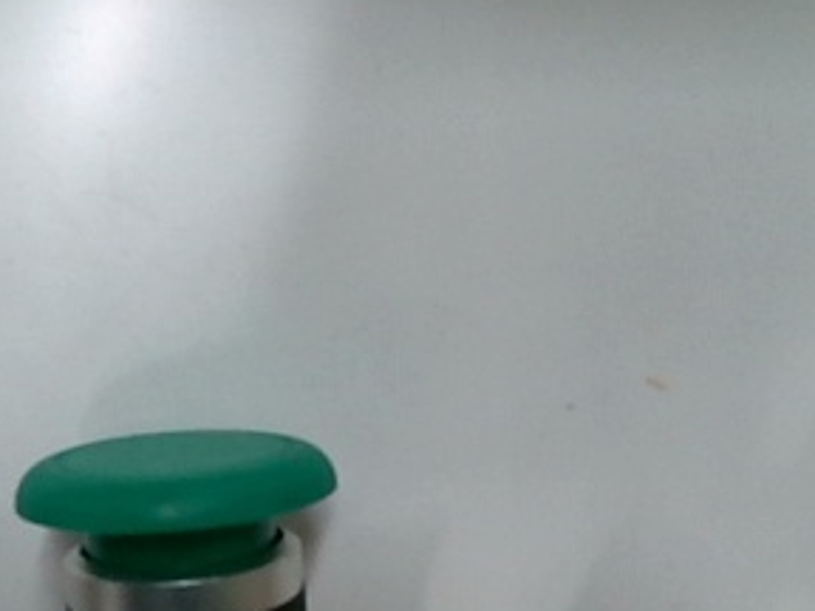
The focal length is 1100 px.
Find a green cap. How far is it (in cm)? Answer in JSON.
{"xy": [162, 504], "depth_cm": 11.6}
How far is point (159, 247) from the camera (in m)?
0.147
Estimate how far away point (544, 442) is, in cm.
15.2
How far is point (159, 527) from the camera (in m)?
0.116
